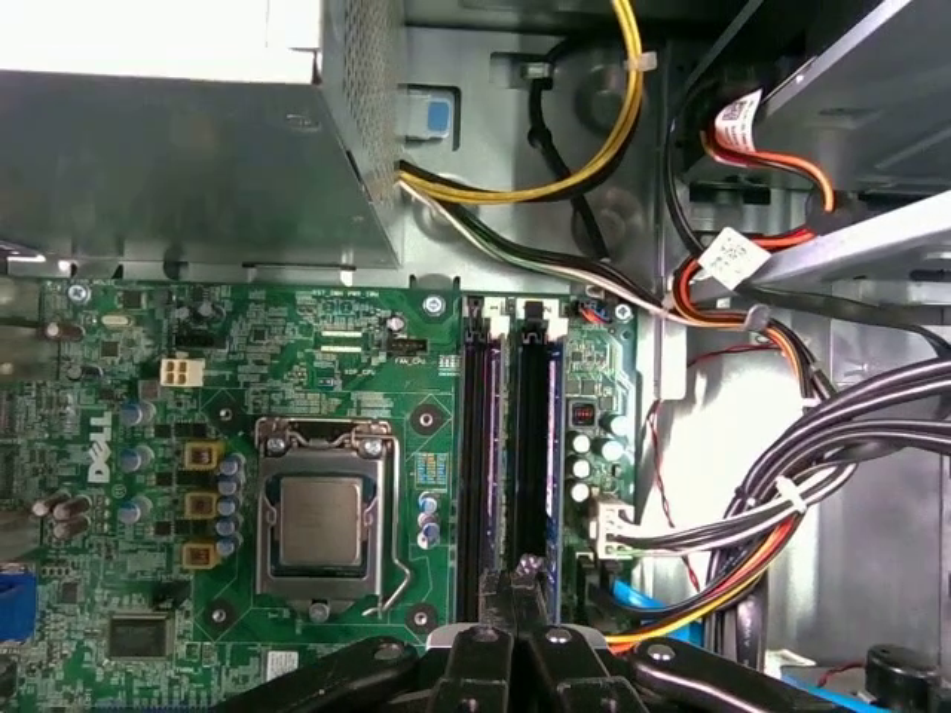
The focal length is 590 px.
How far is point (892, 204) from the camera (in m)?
0.238
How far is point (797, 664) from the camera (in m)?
0.188
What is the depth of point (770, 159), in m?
0.166
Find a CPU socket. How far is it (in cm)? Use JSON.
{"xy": [320, 520], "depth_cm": 21.5}
